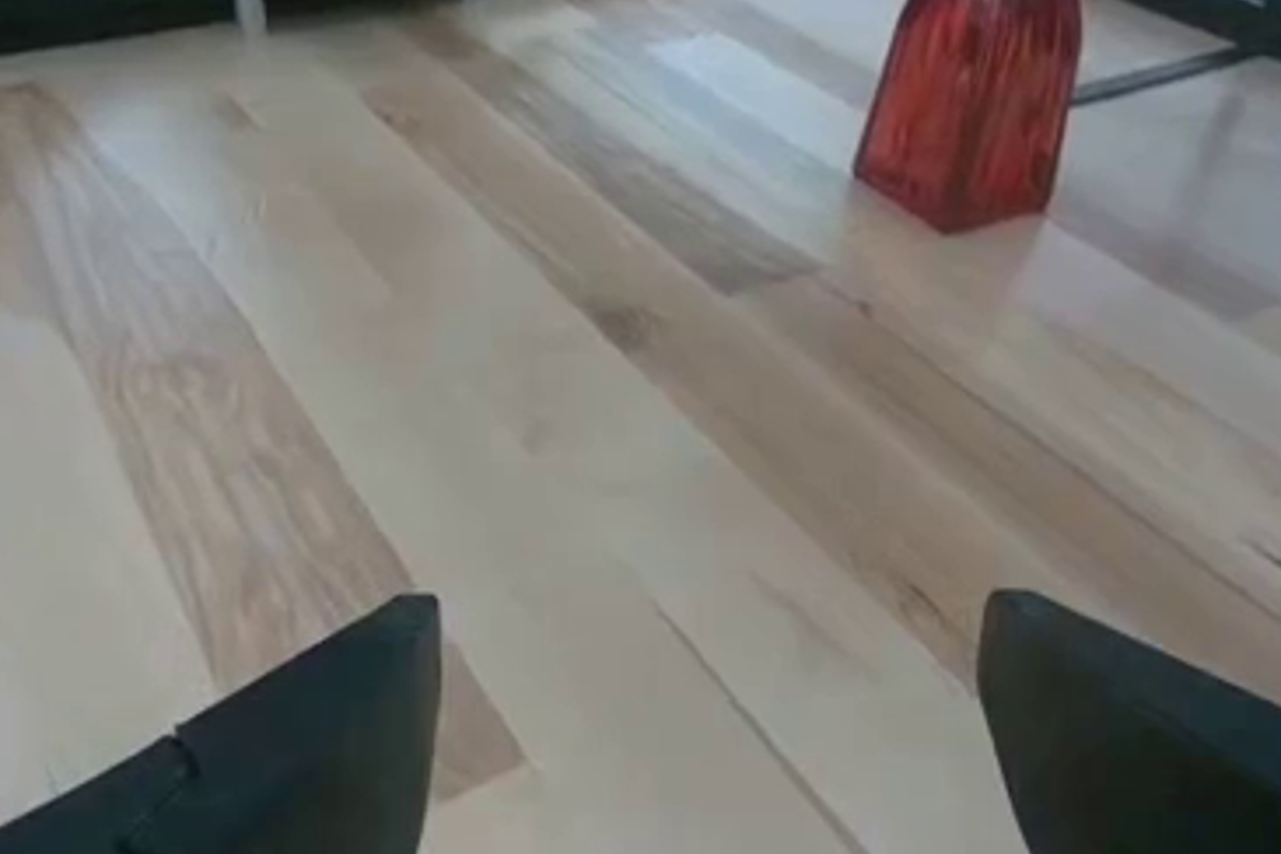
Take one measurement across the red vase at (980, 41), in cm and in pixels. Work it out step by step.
Actual size ≈ 5.9 cm
Endpoints: (897, 25), (1075, 61)
Apparent size = √((1075 - 897)² + (61 - 25)²) = 182 px
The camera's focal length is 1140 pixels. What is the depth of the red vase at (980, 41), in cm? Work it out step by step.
Depth = focal length × actual size / apparent size = 1140 × 5.9 / 182 = 37.0 cm
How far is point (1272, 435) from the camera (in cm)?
30.7
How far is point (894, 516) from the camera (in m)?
0.275
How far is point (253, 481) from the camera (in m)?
0.275
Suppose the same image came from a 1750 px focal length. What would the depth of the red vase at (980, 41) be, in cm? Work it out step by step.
Depth = focal length × actual size / apparent size = 1750 × 5.9 / 182 = 56.7 cm
